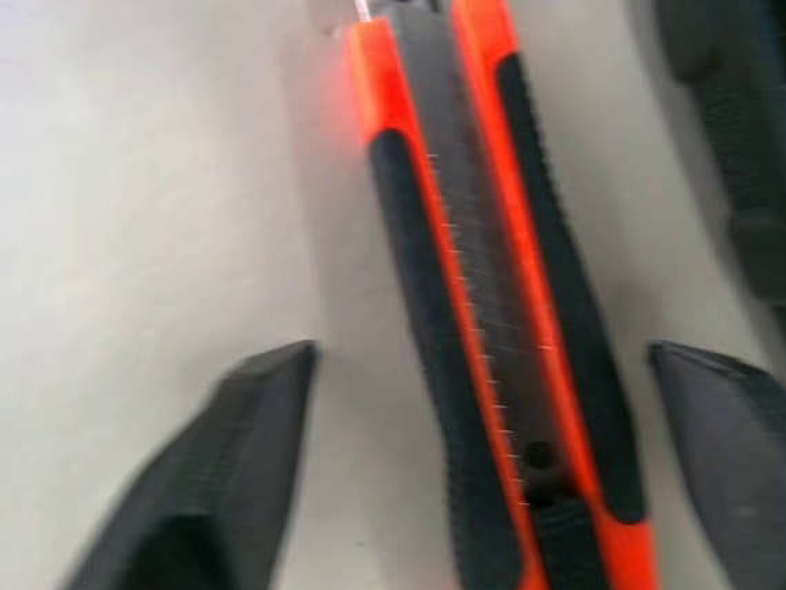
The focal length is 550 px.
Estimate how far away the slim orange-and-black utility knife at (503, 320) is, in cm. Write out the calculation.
True size ~ 3.3 cm
Endpoints: (417, 339), (594, 302)
Size in the image = sqrt((594 - 417)**2 + (339 - 302)**2) = 181 px
Distance from the camera = focal length * true size / size in the image = 550 * 3.3 / 181 = 10.0 cm
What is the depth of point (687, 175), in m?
0.116
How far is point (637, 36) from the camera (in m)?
0.115
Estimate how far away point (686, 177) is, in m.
0.116
